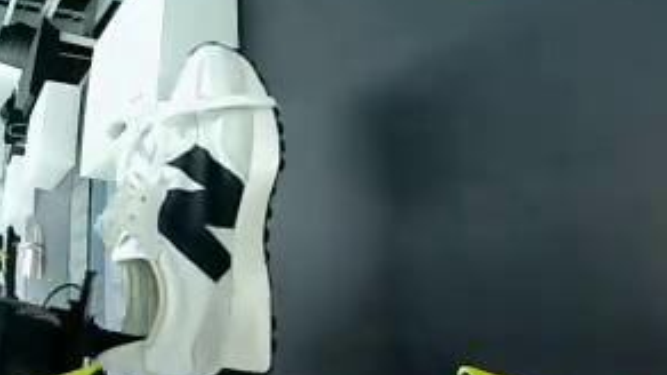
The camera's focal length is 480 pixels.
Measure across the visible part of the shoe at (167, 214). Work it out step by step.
Real size ≈ 12.1 cm
Edge pixels: (106, 212), (266, 219)
Size in the image = √((266 − 106)² + (219 − 212)²) = 160 px
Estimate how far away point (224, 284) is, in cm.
33.4
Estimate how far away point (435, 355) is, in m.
0.41
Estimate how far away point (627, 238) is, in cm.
28.6
